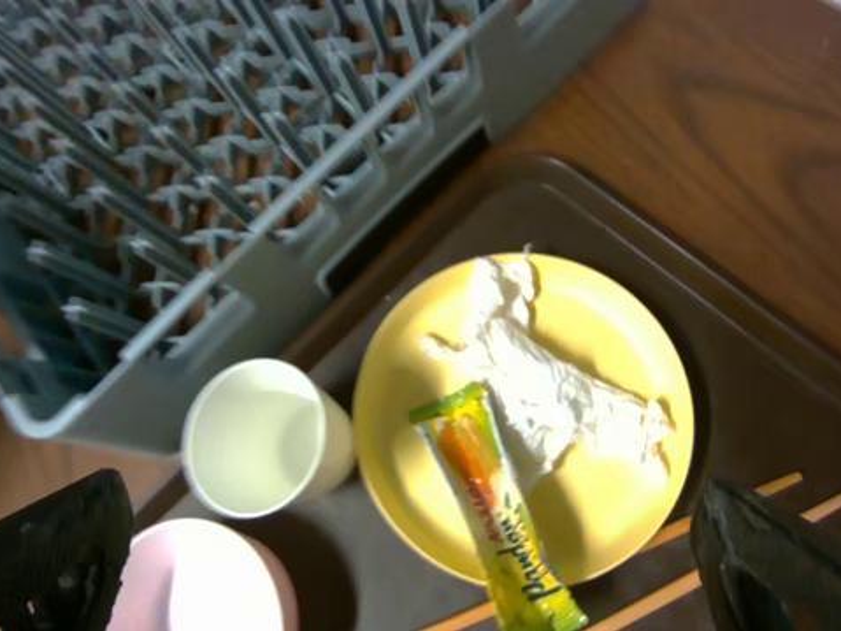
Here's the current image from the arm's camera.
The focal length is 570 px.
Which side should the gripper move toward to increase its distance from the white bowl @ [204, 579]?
Right
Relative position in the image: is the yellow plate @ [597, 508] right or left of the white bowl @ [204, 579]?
Right
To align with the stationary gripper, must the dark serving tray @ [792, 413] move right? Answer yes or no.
No
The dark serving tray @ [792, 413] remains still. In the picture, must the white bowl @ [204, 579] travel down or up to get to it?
Up
